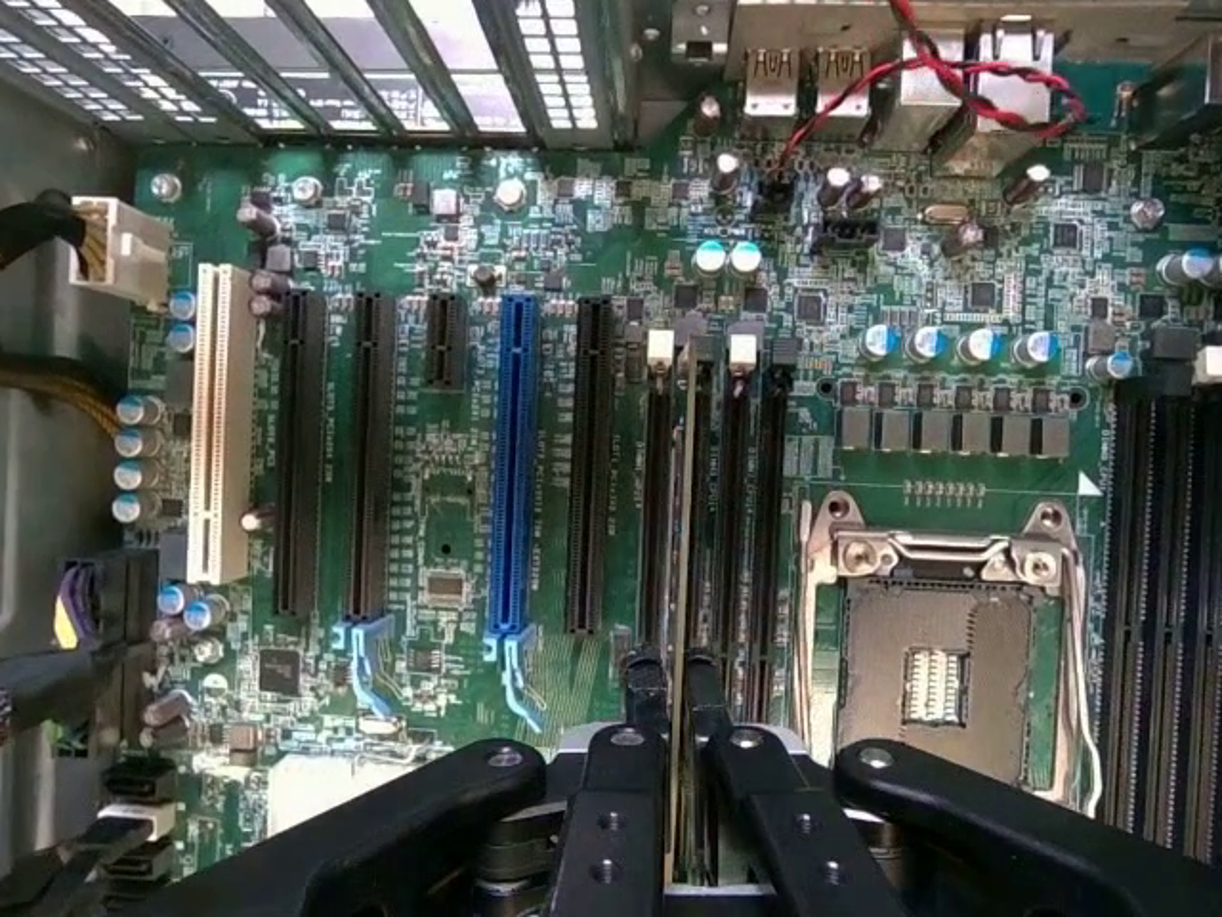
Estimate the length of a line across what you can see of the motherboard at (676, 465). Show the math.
Physical size ≈ 27.3 cm
Endpoints: (116, 502), (1116, 436)
Apparent size = √((1116 − 116)² + (502 − 436)²) = 1002 px
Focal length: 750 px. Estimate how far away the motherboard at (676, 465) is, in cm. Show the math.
Depth = focal length × physical size / apparent size = 750 × 27.3 / 1002 = 20.4 cm
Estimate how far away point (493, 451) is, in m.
0.209
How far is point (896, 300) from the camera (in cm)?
20.2
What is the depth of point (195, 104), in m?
0.189
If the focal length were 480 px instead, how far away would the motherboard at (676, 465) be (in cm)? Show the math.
Depth = focal length × physical size / apparent size = 480 × 27.3 / 1002 = 13.1 cm
